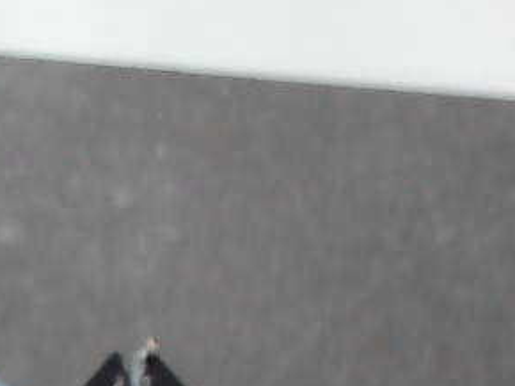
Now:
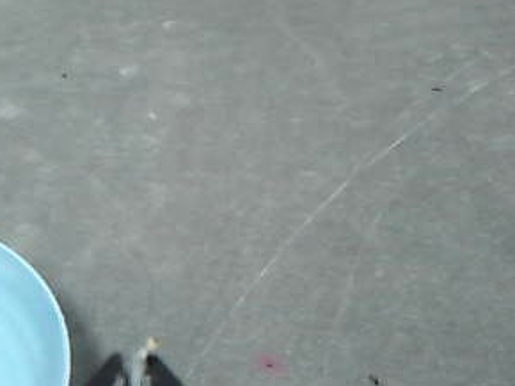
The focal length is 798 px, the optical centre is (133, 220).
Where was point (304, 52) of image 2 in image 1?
[286, 189]
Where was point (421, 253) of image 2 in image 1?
out of view
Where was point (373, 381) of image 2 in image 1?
out of view
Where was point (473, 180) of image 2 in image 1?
[435, 333]
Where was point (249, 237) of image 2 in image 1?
[227, 380]
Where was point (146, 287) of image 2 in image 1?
out of view
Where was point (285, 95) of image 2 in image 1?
[266, 233]
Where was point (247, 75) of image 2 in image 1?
[232, 210]
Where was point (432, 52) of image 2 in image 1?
[404, 197]
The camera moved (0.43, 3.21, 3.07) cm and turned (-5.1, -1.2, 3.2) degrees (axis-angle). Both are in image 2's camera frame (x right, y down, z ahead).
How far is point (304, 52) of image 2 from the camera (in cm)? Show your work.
Match in image 1: (286, 189)
Lens distortion: small
Corrected for the turn = (286, 189) rotated by (5.1, 1.2, -3.2) degrees = (301, 108)
Shift in y = 108 - 52 = 56 px
Pixels from centre = 108 - 220 = -112 px
Depth = (focal length × move down - pixels from centre × move ahead) / shift = (798 × 3.21 - (-112) × 3.07) / 56 = (2561.58 - (-343.84)) / 56 = 2905.42 / 56 = 51.9 cm
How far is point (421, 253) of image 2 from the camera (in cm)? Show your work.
Match in image 1: out of view, so can't triangulate
Estimated depth ≈ 34.3 cm
